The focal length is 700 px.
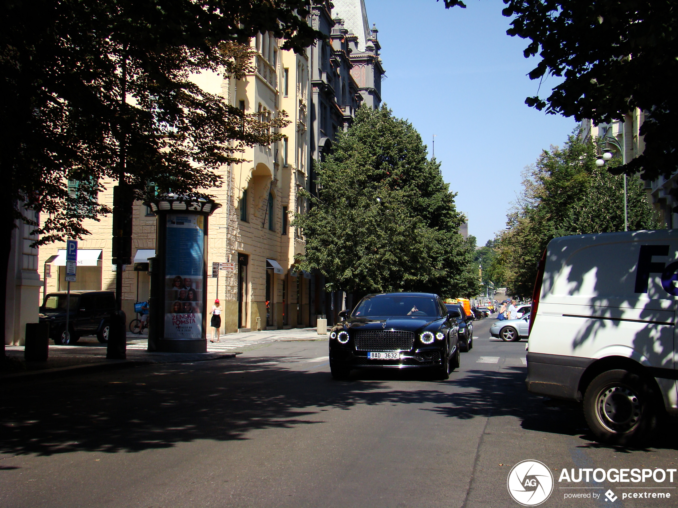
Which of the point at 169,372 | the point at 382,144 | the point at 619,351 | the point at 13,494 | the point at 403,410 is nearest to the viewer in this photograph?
the point at 13,494

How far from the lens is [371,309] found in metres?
13.3

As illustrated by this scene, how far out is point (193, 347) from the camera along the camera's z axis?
21047 mm

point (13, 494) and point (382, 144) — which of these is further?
point (382, 144)

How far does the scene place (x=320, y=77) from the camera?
1998 inches

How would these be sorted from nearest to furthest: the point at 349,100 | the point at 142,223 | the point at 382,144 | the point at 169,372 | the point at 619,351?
the point at 619,351, the point at 169,372, the point at 142,223, the point at 382,144, the point at 349,100

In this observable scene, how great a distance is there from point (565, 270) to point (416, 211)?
40195 mm

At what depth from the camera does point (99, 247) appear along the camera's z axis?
1316 inches

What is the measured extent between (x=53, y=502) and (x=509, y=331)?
1059 inches

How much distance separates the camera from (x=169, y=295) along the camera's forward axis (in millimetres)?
21172

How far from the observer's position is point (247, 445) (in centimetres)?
678

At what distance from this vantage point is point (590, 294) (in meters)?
7.23

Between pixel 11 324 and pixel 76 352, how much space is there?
117 inches

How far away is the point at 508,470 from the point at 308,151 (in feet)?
140

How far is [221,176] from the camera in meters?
17.0

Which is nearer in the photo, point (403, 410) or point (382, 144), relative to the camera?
point (403, 410)

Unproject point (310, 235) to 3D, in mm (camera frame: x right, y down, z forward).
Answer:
(-1658, -1054, 39938)

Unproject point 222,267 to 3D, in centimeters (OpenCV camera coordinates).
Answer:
(-469, 54, 2803)

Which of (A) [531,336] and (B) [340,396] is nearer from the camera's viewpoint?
(A) [531,336]

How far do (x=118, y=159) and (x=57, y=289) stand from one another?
21.0m

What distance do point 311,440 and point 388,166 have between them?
39323 mm

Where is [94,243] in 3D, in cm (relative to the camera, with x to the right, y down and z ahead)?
(-1177, -51, 3353)

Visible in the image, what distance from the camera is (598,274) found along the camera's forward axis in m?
7.24
